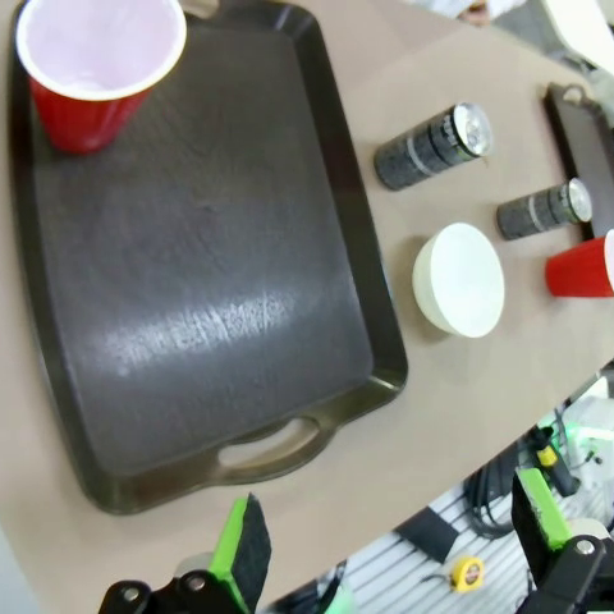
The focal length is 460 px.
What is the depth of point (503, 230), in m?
0.566
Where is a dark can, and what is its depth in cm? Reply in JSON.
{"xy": [453, 137], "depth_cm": 36.8}
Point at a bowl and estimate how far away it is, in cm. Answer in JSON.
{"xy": [457, 271], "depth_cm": 44.8}
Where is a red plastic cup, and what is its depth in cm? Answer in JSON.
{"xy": [595, 269], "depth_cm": 53.4}
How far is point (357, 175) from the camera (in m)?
0.401
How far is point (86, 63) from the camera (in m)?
0.252
